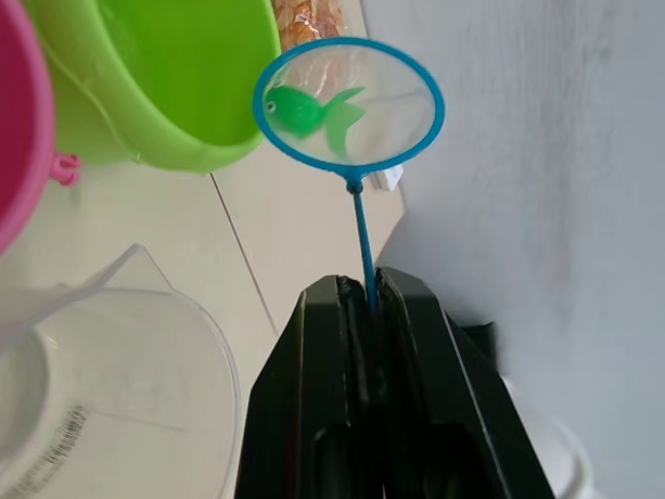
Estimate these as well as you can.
(1) Give me the depth of the cup at (x=100, y=401). (Unit: m)
Solution: 0.215
(2) From this vantage point, how far off is the spot at pixel (x=640, y=28) in m?
Solution: 0.431
(3) Could you estimate how far the spot at pixel (x=98, y=418) is from the camera in m?
Solution: 0.214
(4) Which is the closer of the two, the spot at pixel (x=99, y=241) or the spot at pixel (x=561, y=166)?
Solution: spot at pixel (x=99, y=241)
